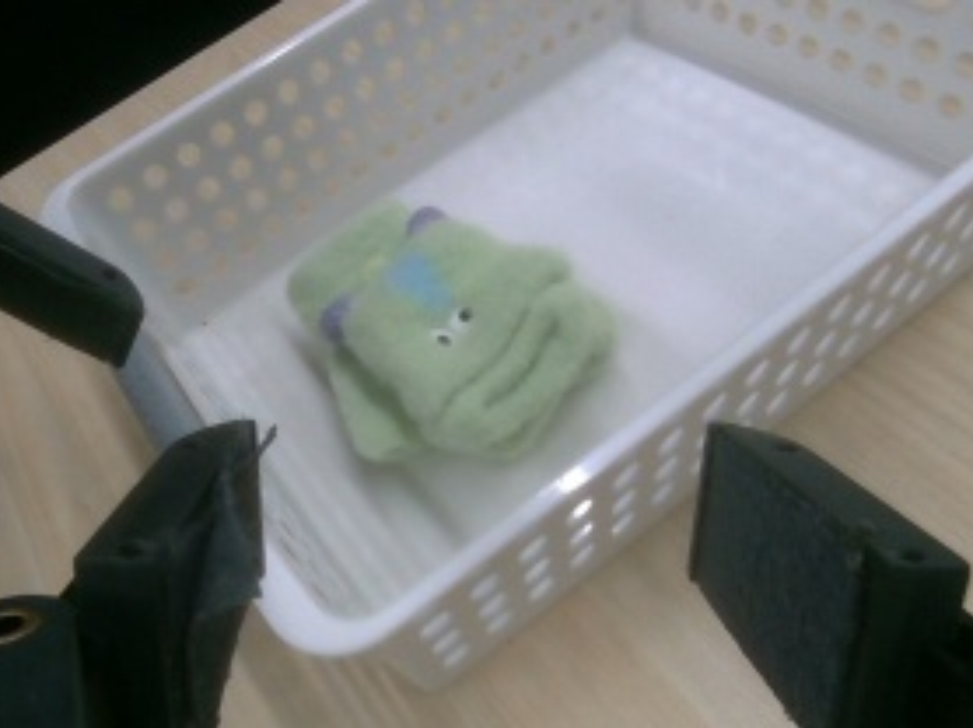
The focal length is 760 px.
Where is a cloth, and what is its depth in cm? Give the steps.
Position in the image: (463, 327)
Opposite edges: (342, 413), (547, 250)
Apparent size = sqrt((547 - 342)^2 + (413 - 250)^2) = 262 px
True size ≈ 8.5 cm
Distance from the camera = focal length * true size / apparent size = 760 * 8.5 / 262 = 24.7 cm
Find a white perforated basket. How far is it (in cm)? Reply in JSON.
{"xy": [771, 159], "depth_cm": 30.0}
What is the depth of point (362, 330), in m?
0.246
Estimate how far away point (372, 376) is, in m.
0.251
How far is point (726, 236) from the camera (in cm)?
28.7
